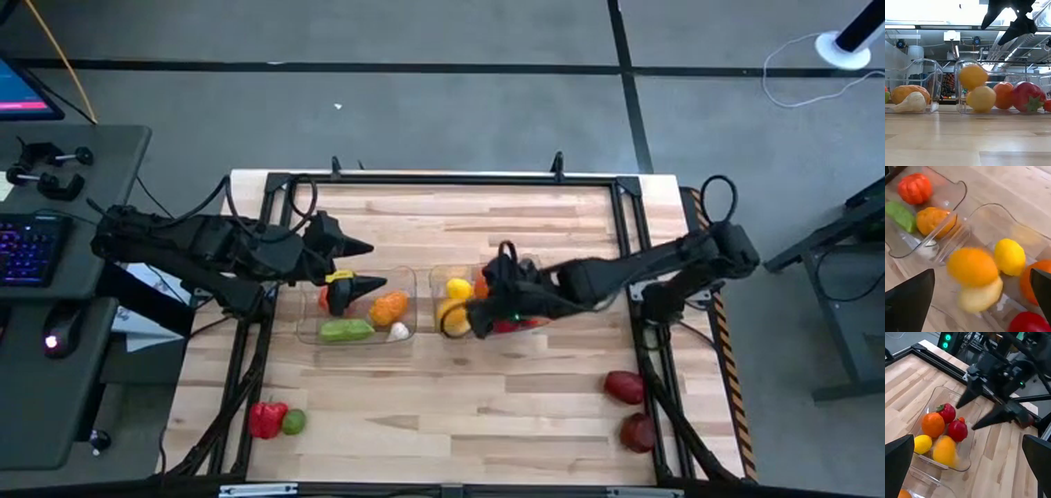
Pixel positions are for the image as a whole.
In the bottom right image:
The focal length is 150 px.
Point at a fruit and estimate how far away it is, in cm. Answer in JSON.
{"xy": [944, 450], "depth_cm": 39.6}
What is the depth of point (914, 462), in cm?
42.0
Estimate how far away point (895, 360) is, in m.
0.645
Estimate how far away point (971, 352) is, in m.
2.698
